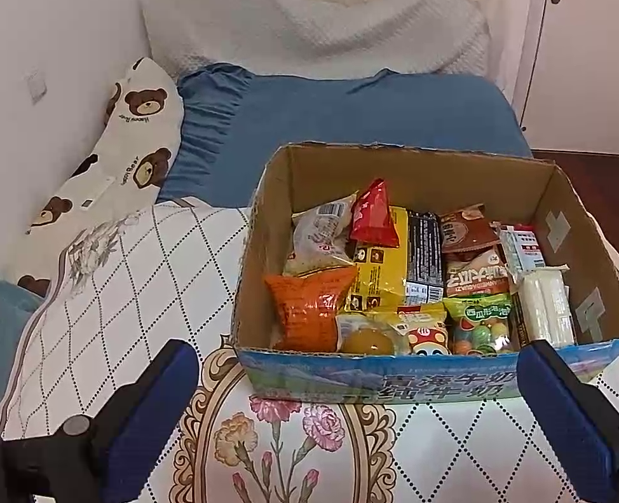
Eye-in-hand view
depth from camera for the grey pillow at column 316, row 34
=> approx. 52.1 inches
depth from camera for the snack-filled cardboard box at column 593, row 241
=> approx. 12.4 inches
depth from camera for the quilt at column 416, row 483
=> approx. 10.9 inches
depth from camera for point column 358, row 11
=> approx. 49.5 inches
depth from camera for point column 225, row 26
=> approx. 52.0 inches
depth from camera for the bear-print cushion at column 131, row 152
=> approx. 43.5 inches
